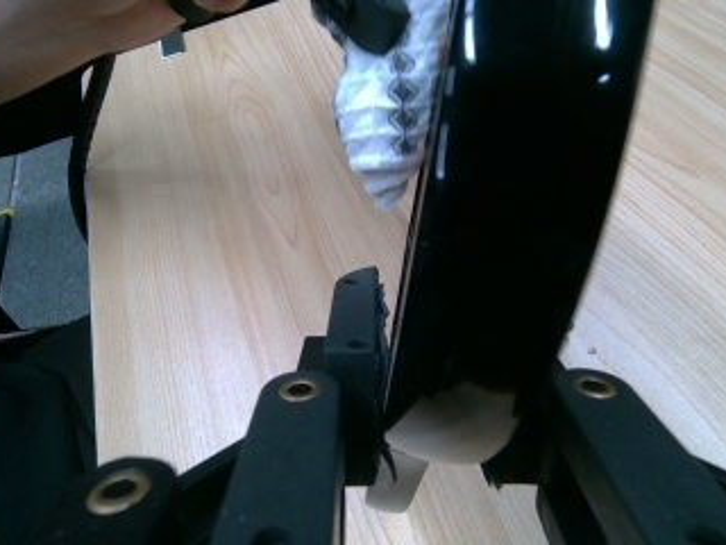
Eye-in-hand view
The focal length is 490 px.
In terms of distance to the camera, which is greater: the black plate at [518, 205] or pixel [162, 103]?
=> pixel [162, 103]
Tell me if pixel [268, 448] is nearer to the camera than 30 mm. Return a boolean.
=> false
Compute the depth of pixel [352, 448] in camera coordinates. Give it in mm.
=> approximately 78 mm
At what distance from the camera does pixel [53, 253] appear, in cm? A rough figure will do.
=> approximately 125 cm
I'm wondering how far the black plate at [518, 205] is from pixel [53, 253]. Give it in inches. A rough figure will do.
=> approximately 57 in
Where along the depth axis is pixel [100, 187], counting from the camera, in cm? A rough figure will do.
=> approximately 36 cm
